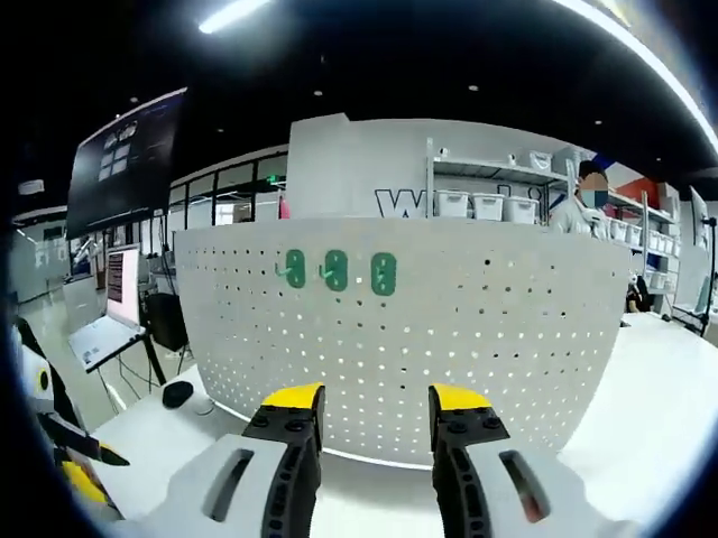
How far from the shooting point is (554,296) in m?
0.199

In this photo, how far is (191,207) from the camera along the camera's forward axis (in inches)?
145.91

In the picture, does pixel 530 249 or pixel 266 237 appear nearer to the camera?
pixel 530 249

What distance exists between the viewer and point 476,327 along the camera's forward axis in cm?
22.7

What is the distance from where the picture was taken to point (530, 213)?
185.7 centimetres

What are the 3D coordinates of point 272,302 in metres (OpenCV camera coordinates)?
(-0.129, 0.034, 0.282)

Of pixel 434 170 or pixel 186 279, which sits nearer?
pixel 186 279

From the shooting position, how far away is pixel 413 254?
0.229 metres

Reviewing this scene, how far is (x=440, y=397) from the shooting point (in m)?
0.089

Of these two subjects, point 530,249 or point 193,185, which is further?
point 193,185

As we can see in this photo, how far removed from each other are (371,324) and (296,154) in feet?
10.110

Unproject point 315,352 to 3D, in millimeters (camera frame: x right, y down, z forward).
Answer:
(-71, 96, 279)

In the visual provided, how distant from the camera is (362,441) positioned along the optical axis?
0.295 metres

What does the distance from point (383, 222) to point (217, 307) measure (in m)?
0.290

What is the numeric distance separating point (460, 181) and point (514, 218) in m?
0.855

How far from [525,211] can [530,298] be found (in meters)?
2.187

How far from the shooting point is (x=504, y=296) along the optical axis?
214mm

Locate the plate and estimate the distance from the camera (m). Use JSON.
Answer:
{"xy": [471, 336], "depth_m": 0.229}
